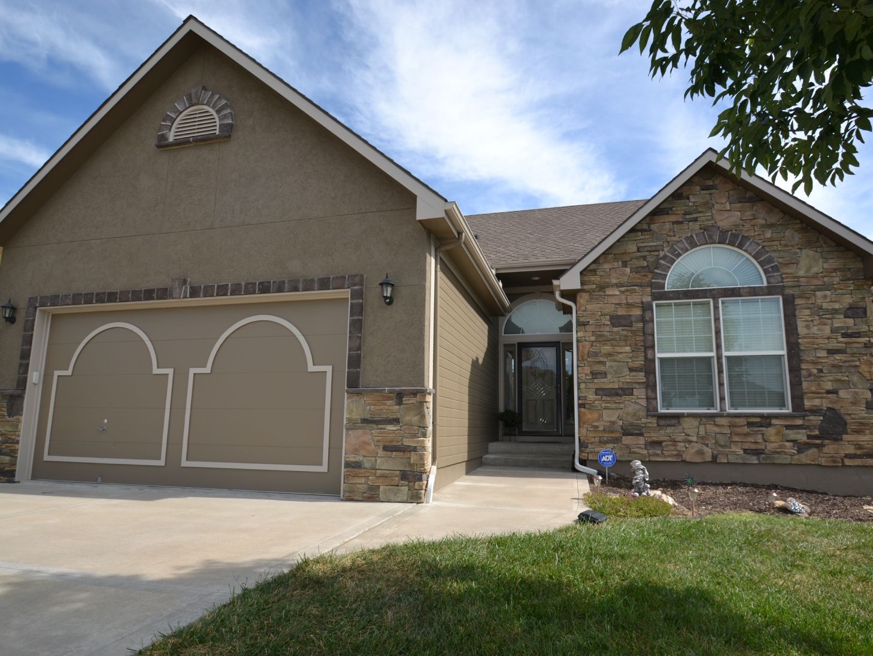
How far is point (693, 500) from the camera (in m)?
6.508
